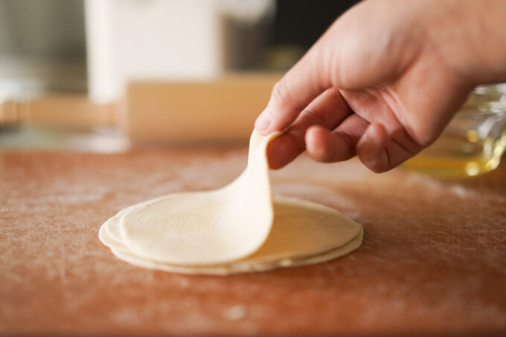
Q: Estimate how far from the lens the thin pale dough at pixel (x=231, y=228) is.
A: Approximately 311 mm.
